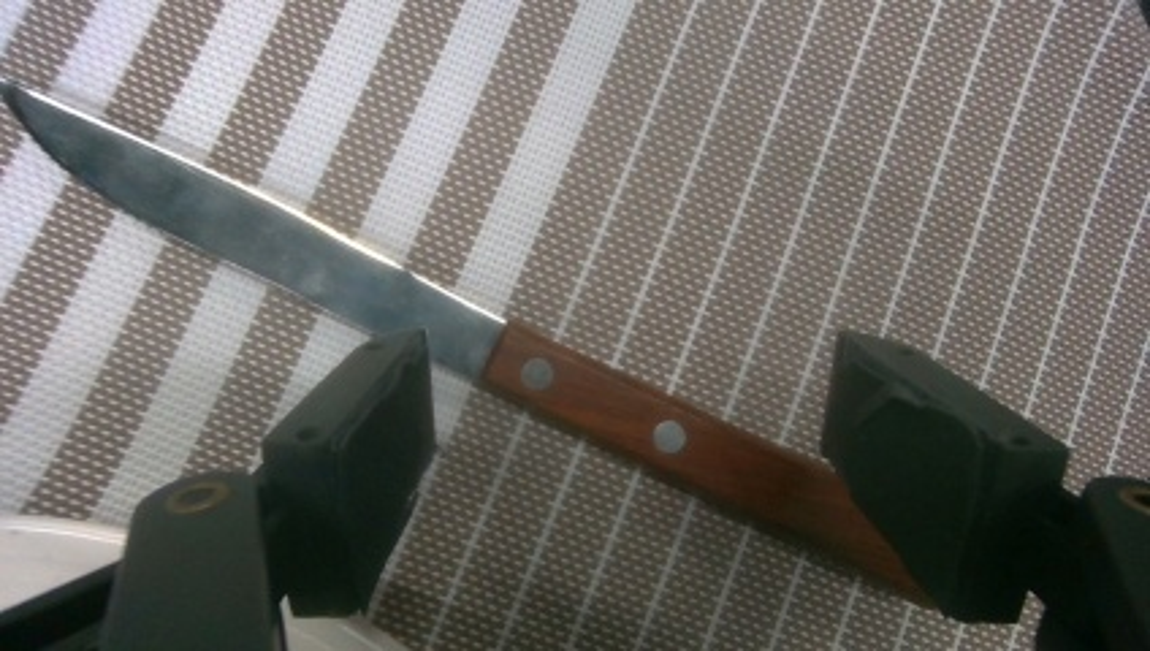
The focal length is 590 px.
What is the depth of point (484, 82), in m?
0.129
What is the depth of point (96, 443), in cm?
11.6
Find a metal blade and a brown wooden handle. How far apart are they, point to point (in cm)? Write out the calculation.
Metal blade: pixel (188, 202), depth ≈ 12.1 cm
Brown wooden handle: pixel (744, 473), depth ≈ 11.9 cm
Difference across the image ≈ 12.7 cm
Depth difference = 12.1 - 11.9 = 0.2 cm
Total distance = √(difference across the image² + depth difference²) = √(12.7² + 0.2²) = 12.7 cm
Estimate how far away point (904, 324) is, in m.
0.134
